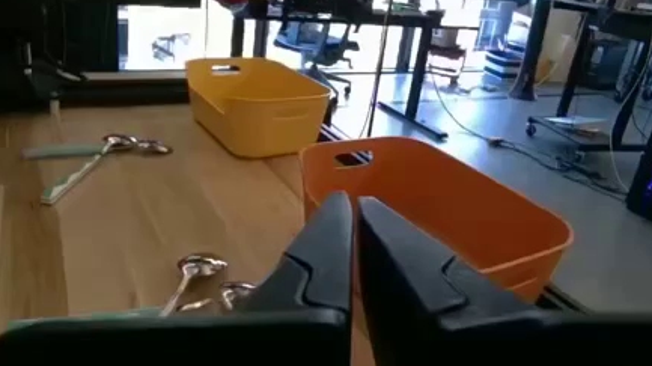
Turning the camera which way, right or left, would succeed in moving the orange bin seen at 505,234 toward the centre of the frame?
right
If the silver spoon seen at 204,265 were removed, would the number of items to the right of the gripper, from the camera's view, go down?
no
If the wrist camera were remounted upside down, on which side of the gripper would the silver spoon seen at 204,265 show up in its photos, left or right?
right
